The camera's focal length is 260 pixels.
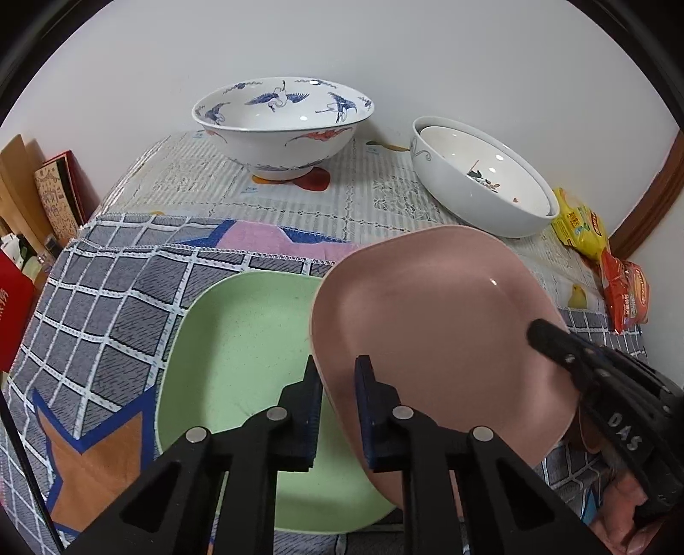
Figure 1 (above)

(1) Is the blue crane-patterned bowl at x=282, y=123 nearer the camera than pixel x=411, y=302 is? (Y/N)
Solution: N
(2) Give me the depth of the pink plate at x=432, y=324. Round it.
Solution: 0.15 metres
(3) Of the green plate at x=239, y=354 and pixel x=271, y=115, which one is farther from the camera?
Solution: pixel x=271, y=115
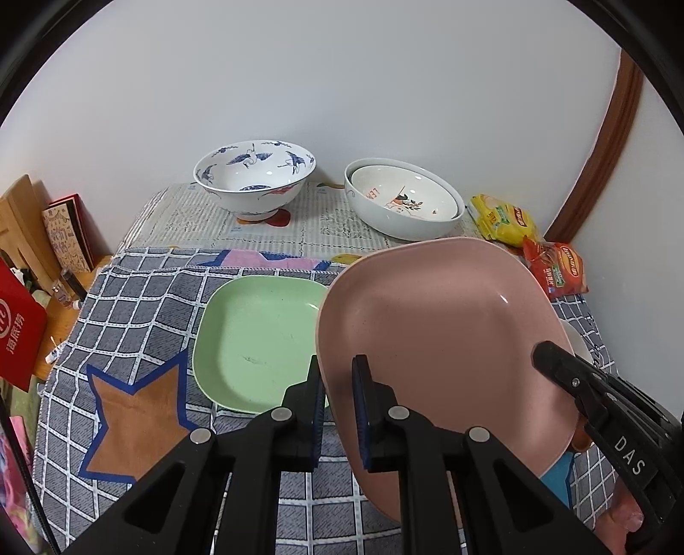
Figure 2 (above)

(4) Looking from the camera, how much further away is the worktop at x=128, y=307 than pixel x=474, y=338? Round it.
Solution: 0.10 metres
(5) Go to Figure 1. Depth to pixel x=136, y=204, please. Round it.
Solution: 0.21 metres
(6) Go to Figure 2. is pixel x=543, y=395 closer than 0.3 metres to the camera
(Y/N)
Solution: Y
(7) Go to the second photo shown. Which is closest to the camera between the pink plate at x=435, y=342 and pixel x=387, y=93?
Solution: the pink plate at x=435, y=342
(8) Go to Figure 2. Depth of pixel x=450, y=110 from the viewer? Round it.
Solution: 0.35 metres
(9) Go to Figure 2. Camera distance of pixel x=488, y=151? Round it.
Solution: 0.41 metres
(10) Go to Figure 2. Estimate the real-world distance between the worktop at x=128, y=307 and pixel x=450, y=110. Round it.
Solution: 0.58 metres
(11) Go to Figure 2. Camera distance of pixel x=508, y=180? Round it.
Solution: 0.46 metres
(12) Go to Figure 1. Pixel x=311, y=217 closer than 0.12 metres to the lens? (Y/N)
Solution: N
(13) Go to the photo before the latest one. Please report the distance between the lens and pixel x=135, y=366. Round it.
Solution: 0.13 metres
